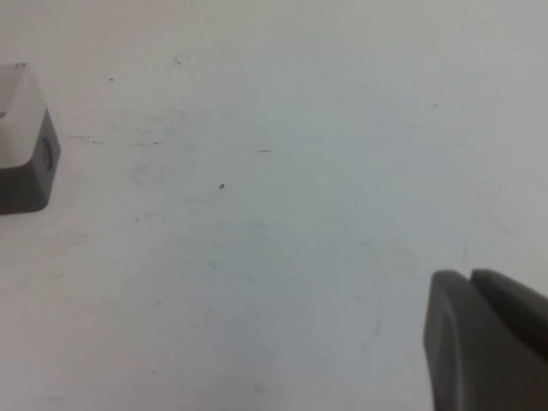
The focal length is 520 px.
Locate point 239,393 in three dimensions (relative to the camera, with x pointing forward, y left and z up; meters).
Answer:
(0.230, 0.012, -0.081)

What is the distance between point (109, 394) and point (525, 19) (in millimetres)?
496

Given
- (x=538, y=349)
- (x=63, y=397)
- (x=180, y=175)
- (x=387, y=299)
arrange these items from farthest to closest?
(x=180, y=175) > (x=387, y=299) > (x=63, y=397) > (x=538, y=349)

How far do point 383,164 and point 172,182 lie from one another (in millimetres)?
139

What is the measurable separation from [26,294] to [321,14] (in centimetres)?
39.1

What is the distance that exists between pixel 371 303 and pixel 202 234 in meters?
0.104

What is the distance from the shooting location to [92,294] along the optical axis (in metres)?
0.272

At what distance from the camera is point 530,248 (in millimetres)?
286

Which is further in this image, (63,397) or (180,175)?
(180,175)

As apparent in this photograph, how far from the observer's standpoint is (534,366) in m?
0.072

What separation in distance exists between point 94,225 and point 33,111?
7.9cm

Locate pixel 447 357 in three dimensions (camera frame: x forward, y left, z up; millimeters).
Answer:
(101, -35, -28)

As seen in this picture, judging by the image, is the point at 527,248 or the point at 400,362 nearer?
the point at 400,362

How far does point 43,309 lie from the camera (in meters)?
0.266

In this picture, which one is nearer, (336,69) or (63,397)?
(63,397)

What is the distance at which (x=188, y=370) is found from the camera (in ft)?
0.784

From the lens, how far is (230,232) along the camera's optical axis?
0.302 meters

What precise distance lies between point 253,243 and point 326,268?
0.145ft

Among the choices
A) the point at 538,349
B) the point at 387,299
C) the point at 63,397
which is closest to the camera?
the point at 538,349

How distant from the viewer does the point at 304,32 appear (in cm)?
49.5

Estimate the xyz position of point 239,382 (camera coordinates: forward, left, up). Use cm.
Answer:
(23.3, 1.2, -7.7)

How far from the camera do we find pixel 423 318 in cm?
25.4

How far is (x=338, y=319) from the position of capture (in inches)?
10.06
